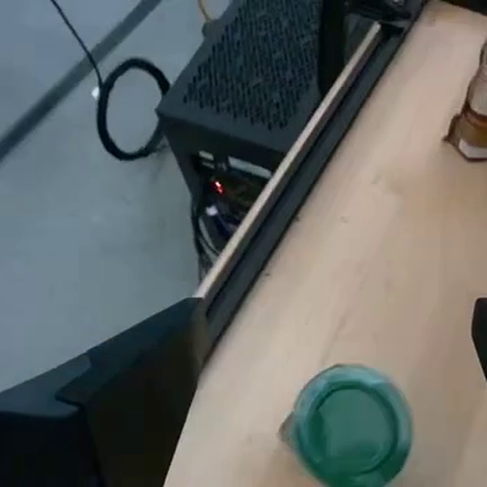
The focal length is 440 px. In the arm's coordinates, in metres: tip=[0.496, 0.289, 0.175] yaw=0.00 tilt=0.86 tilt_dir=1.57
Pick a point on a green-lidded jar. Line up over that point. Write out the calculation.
Green-lidded jar: at (346, 425)
Where the gripper would land: (326, 382)
Error right in the image ≈ 0.007 m
Error up in the image ≈ -0.015 m
Image right, in the arm's axes = (cos(yaw), sin(yaw)) = (cos(0.00), sin(0.00)) = (1.000, 0.000)
Image up, in the arm's axes = (-sin(yaw), cos(yaw)) = (0.000, 1.000)
Move = error right × image right + error up × image up = 0.007 × (1.000, 0.000) + (-0.015) × (0.000, 1.000) = (0.007, -0.015) m
Goal = tip + move = (0.496, 0.289) + (0.007, -0.015) = (0.503, 0.274) m
Distance to move = √(0.007² + (-0.015)²) = 0.017 m
Lined up before the move (within 0.02 m)? 0.017 < 0.02, so yes
